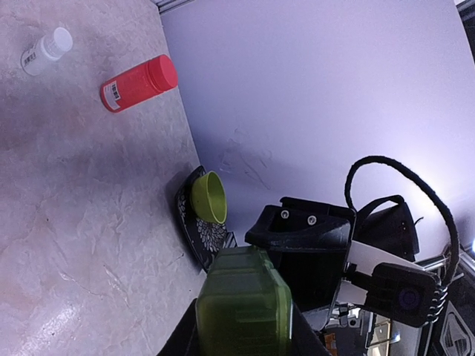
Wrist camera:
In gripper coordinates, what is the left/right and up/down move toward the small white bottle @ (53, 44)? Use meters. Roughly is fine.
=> You'd move 0.18 meters to the left and 0.12 meters up.
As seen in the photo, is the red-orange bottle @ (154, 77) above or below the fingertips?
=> In the photo, the red-orange bottle @ (154, 77) is above the fingertips.
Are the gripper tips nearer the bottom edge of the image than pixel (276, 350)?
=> No.
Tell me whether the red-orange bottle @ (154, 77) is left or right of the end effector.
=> The answer is left.
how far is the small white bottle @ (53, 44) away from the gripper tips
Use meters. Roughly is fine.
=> 0.27 meters from the fingertips.
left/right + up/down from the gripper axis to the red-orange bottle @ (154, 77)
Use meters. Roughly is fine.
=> The in-plane displacement from the gripper axis to the red-orange bottle @ (154, 77) amounts to 0.11 meters to the left and 0.07 meters up.
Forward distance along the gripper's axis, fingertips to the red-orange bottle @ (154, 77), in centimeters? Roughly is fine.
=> Looks like 28 centimeters.
